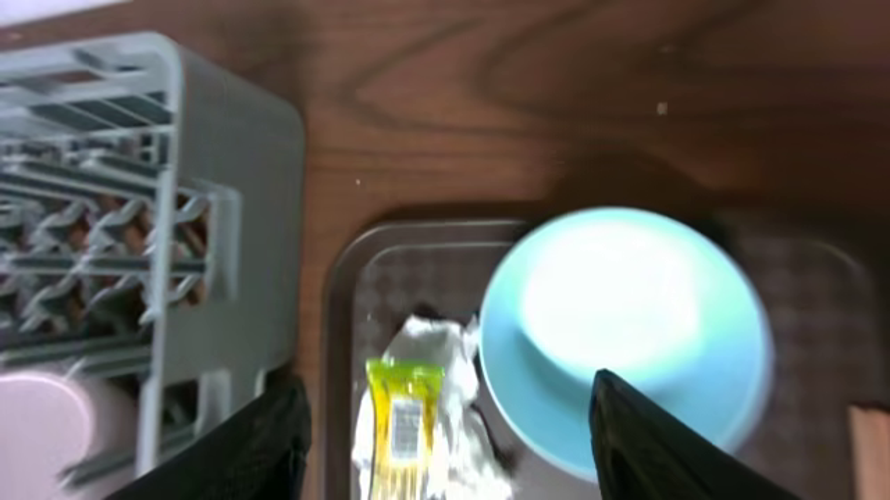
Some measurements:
30 centimetres forward along the gripper axis — would that still leave it short of the blue bowl located at x=627, y=327? no
Checking alignment with the blue bowl located at x=627, y=327: does the arm go left or right? right
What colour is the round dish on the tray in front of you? Light blue
In the camera on the hand, the wrapper located at x=403, y=425 is how much up or down from the gripper center line (centimeters)? A rough figure will do. Write numbers in words. down: eleven centimetres
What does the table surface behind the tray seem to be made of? It seems to be made of dark brown wood with a visible grain.
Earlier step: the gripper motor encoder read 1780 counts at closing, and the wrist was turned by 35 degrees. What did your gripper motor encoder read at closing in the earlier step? The gripper motor encoder read 1780 counts at closing.
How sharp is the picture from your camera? The picture is rather soft and blurry, with little fine detail.
tcp to the wrapper located at x=403, y=425 along the approach axis, how far
Use centimeters. A rough figure will do. Write numbers in words. ten centimetres
